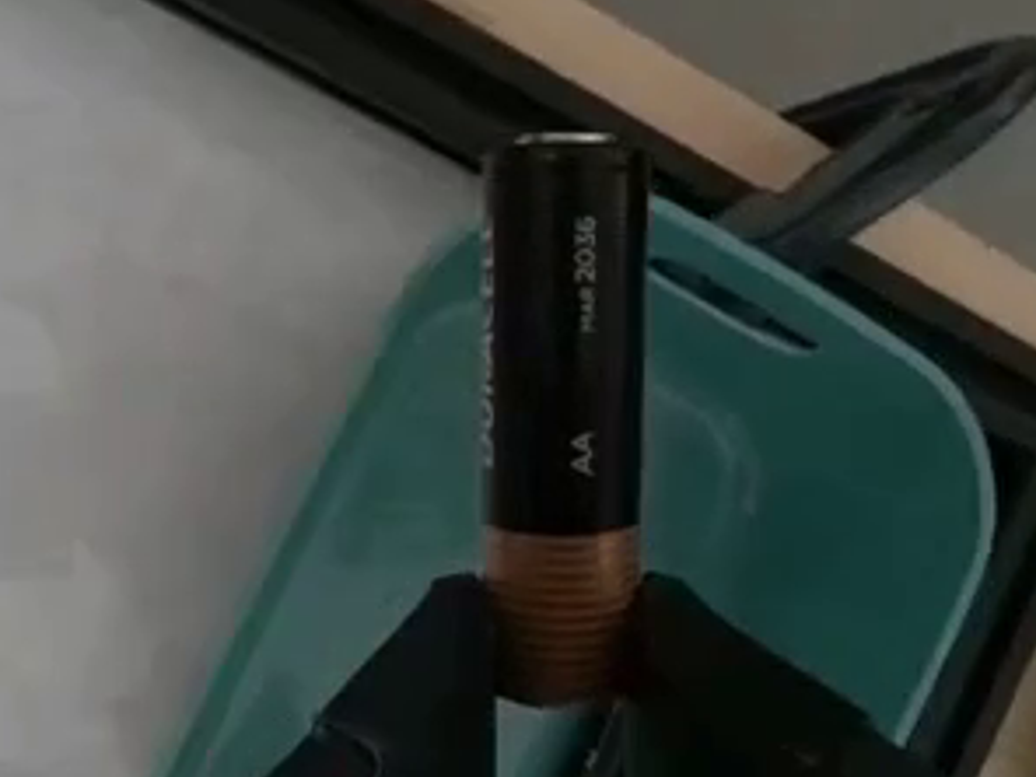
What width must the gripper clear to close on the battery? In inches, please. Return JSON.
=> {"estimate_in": 0.5}
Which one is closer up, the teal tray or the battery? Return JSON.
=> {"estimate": "battery"}
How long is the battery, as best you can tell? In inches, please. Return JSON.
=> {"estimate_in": 1.9}
